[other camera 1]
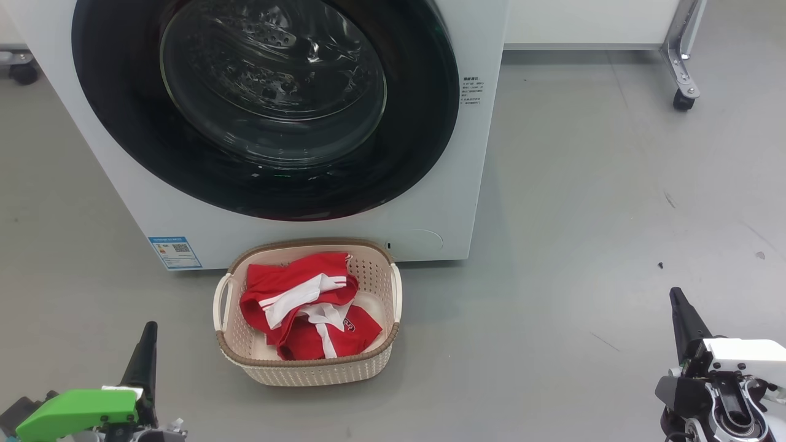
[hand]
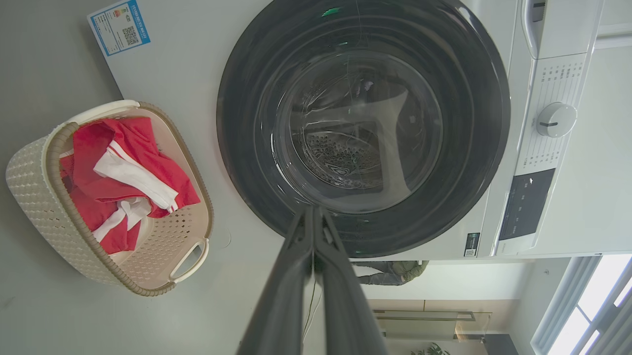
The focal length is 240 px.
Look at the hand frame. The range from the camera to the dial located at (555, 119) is 11.6 inches.
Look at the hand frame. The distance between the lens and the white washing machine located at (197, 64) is 12.5 inches.
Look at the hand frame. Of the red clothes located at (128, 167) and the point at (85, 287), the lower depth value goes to the red clothes located at (128, 167).
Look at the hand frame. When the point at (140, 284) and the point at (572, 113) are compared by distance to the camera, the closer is the point at (572, 113).
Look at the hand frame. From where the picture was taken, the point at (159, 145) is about 13.7 inches away.
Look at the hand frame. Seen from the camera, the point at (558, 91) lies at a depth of 11.1 inches.
